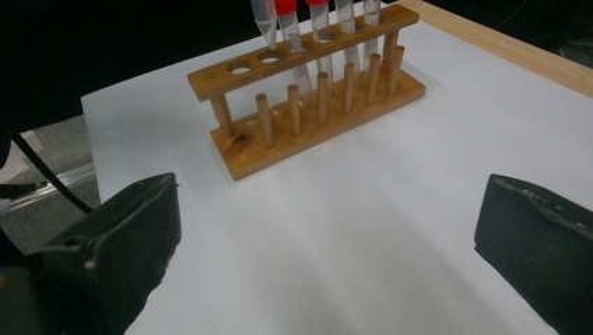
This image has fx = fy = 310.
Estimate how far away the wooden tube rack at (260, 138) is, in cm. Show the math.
True size ≈ 19.5 cm
Opposite edges: (220, 124), (403, 49)
Size in pixels = √((403 - 220)² + (124 - 49)²) = 198 px
Depth = focal length · true size / size in pixels = 310 · 19.5 / 198 = 30.5 cm
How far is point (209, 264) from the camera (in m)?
0.24
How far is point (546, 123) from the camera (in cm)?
31.3
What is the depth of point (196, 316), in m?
0.21
